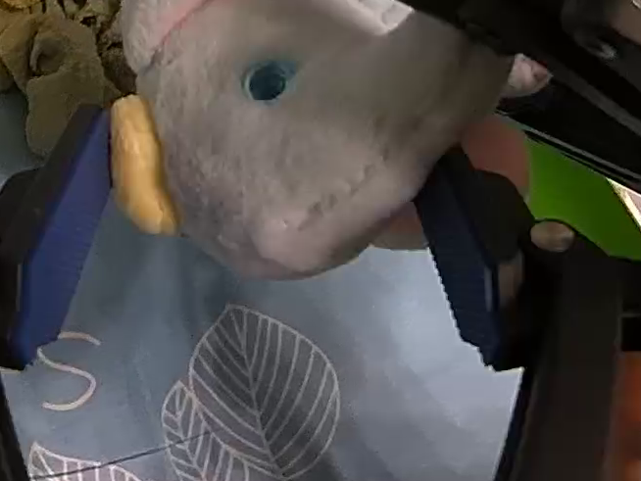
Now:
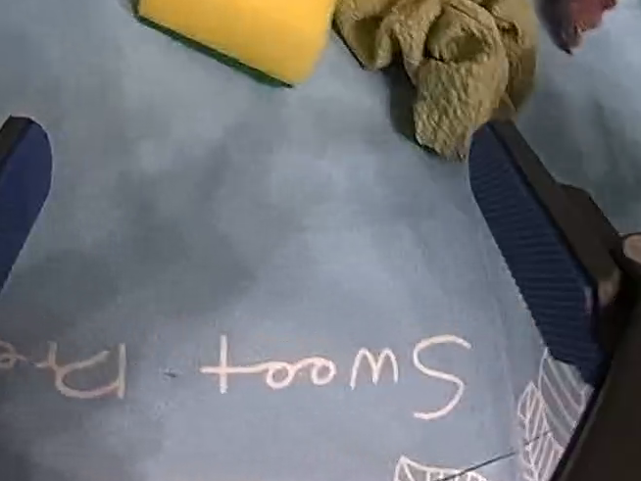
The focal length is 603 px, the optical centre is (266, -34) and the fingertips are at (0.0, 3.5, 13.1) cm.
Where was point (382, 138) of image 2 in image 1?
[6, 153]
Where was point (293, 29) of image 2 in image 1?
out of view
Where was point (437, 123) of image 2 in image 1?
[38, 134]
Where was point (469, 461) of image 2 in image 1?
[111, 455]
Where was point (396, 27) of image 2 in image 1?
[0, 51]
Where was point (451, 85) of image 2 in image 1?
[43, 98]
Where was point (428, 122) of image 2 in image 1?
[33, 134]
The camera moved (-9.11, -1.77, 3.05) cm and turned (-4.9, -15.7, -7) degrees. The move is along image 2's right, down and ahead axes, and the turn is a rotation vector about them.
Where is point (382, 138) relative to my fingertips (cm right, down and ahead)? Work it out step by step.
In image 1: (6, 153)
Lens distortion: too large to triangulate
Estimated depth ≈ 21.2 cm
Right of the camera ≈ 4.3 cm
Down from the camera ≈ 6.3 cm
Offset = (right, down, depth) - fingertips = (4.3, 6.3, 21.2) - (0.0, 3.5, 13.1) = (4.3, 2.8, 8.1) cm
Between the fingers? no
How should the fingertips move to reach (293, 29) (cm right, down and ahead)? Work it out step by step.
In image 1: out of view, so can't triangulate
Estimated depth ≈ 19.7 cm
Right of the camera = (x - centre x) · depth / focal length = (293 - 266) · 19.7 / 603 = 0.9 cm
Down from the camera = (y - centre y) · depth / focal length = (29 - (-34)) · 19.7 / 603 = 2.1 cm
Offset = (right, down, depth) - fingertips = (0.9, 2.1, 19.7) - (0.0, 3.5, 13.1) = (0.9, -1.4, 6.6) cm
Between the fingers? no
